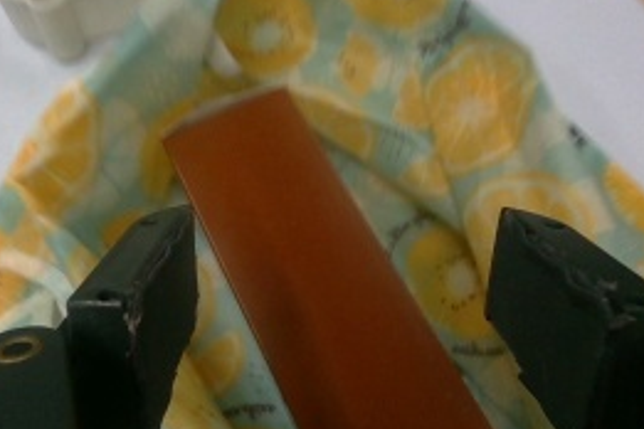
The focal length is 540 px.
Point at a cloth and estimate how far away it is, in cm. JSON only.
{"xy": [494, 99], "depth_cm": 19.2}
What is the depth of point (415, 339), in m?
0.158
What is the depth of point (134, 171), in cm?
18.3
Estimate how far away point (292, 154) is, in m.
0.181
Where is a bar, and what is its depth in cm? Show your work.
Location: (324, 297)
Edges: (274, 374), (407, 294)
Size in the image = sqrt((407 - 274)^2 + (374 - 294)^2) = 155 px
True size ≈ 4.7 cm
Depth = focal length * true size / size in the image = 540 * 4.7 / 155 = 16.4 cm
